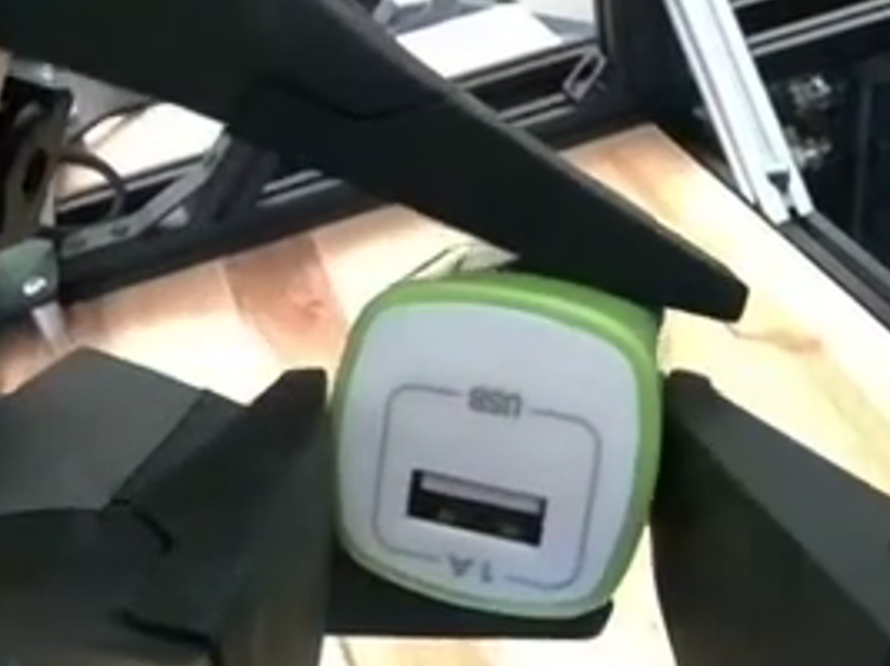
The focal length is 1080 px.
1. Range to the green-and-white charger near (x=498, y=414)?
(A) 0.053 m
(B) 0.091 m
(B)
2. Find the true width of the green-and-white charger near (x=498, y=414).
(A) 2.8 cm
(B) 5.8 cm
(A)
